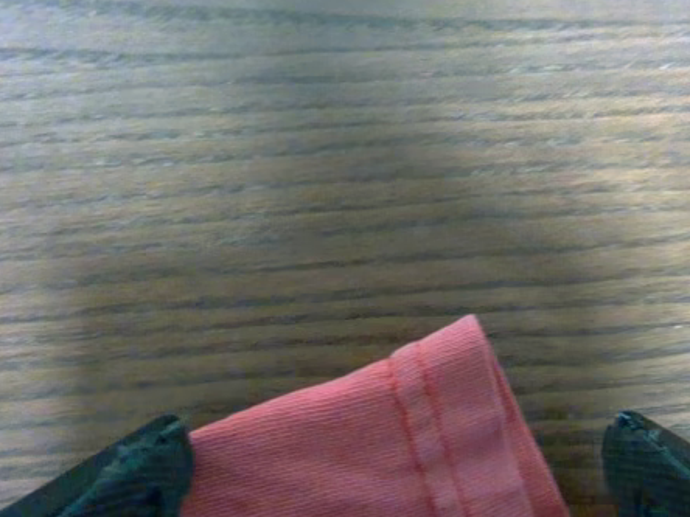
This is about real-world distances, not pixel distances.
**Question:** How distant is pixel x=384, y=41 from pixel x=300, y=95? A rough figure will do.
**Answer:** 24 mm.

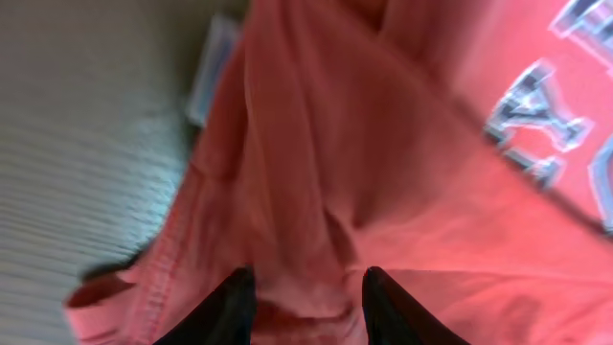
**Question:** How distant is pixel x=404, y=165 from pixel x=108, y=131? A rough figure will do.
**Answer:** 107 mm.

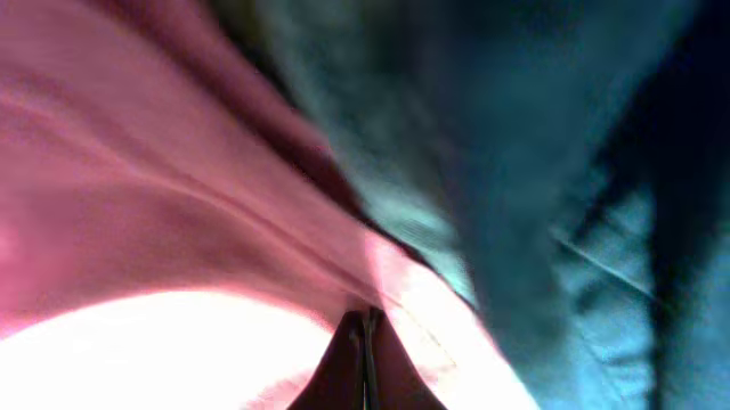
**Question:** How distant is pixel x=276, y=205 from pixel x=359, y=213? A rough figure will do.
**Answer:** 14 mm.

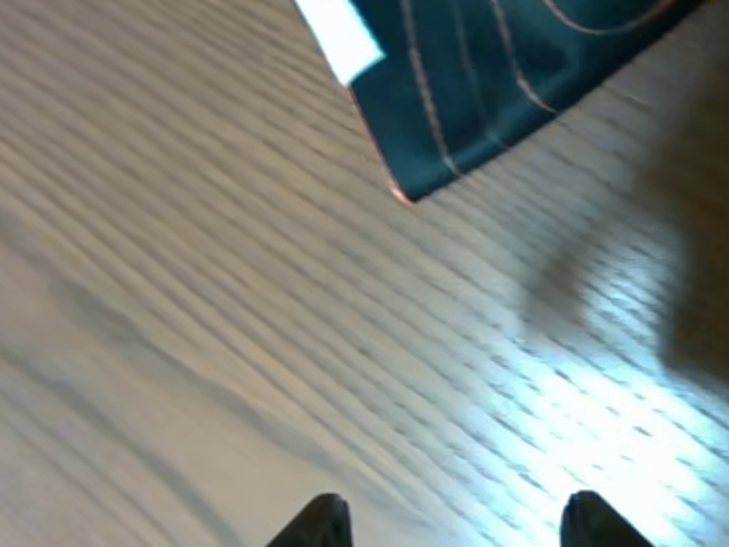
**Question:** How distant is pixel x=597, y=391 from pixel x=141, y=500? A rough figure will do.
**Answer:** 165 mm.

